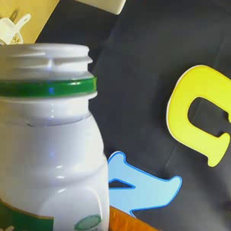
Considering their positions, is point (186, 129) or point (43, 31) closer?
point (43, 31)

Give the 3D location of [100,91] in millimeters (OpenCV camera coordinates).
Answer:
(-47, -88, 785)

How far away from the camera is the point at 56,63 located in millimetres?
79

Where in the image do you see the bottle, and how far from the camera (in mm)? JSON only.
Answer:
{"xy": [40, 181], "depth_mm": 75}

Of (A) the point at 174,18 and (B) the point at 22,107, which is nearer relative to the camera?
(B) the point at 22,107

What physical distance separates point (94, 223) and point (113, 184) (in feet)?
2.395

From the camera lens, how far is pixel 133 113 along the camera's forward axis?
81.1cm

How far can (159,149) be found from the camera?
2.731ft

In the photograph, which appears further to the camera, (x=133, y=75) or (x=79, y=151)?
(x=133, y=75)

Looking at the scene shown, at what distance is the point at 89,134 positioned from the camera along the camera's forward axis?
0.088 m

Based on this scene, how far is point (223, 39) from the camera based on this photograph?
917 mm

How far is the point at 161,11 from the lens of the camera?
2.794 feet

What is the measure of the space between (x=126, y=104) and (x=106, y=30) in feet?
0.938

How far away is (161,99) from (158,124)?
95 millimetres

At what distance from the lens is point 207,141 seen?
0.883 meters

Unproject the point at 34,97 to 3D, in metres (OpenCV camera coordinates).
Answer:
(-0.025, -0.007, 0.074)

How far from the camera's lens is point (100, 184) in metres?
0.090

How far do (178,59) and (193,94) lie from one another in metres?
0.150
